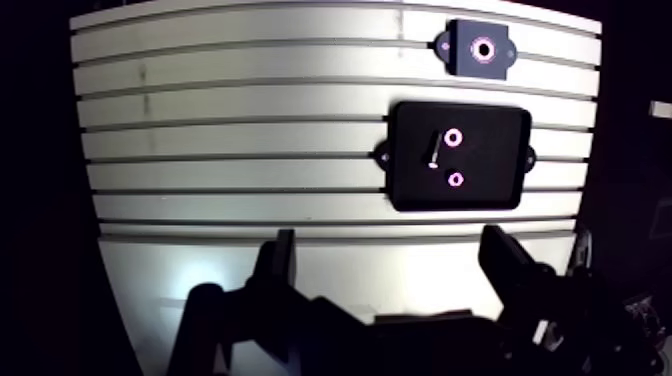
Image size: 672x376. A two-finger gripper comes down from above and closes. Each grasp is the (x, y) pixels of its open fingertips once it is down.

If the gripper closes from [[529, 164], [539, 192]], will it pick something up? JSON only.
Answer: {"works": false, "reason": "finger_hits_object"}

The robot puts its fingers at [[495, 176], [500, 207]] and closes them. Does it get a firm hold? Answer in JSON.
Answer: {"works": false, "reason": "finger_hits_object"}

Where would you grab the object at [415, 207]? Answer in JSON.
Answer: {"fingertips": [[453, 219], [456, 196]]}

